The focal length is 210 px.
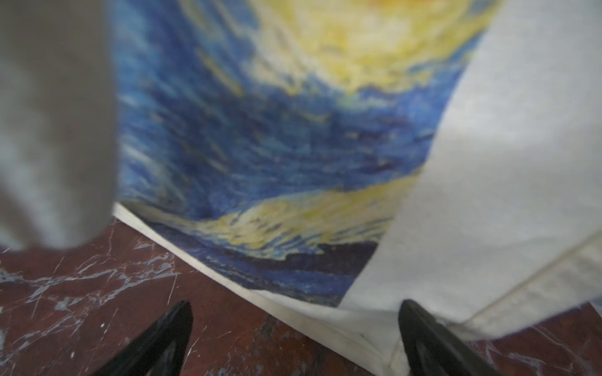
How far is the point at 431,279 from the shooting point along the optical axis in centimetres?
7.7

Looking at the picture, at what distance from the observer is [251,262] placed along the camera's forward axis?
0.079 metres

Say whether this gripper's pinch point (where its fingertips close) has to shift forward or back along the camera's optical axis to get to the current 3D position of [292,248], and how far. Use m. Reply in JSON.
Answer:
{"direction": "back", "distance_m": 0.028}

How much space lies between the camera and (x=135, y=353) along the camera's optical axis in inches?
2.54

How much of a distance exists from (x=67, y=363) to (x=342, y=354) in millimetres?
181

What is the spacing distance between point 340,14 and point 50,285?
0.251 meters

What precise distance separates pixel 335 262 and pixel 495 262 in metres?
0.050

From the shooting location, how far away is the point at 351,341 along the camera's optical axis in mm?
152

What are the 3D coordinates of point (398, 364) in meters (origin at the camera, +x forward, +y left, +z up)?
(0.146, -0.073, -0.114)

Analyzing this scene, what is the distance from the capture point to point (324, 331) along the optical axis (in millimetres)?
159

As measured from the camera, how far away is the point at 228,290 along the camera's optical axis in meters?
0.176

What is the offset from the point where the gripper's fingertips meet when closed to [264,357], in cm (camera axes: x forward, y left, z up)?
(5.5, 2.1, -6.1)

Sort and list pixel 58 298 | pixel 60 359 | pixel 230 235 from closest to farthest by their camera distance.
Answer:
pixel 230 235
pixel 60 359
pixel 58 298

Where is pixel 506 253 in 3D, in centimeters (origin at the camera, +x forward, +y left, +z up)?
(6.4, -6.4, -1.8)

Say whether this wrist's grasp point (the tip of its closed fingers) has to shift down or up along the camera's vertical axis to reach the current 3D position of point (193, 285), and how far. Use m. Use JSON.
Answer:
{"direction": "down", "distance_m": 0.024}

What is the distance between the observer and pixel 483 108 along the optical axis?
0.039 metres

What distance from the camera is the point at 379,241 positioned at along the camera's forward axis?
0.206 ft

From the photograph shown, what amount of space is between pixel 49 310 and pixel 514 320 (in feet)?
0.888

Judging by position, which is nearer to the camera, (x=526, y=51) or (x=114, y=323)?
(x=526, y=51)

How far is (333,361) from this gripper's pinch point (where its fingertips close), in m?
0.093

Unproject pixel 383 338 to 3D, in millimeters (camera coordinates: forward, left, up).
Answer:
(142, -60, -94)

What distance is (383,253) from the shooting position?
6.7 cm

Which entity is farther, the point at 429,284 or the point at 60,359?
the point at 60,359

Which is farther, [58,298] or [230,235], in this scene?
[58,298]

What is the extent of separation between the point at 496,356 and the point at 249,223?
0.236m

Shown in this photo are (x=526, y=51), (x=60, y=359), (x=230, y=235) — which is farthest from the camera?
(x=60, y=359)

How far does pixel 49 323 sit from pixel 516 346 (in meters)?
0.359
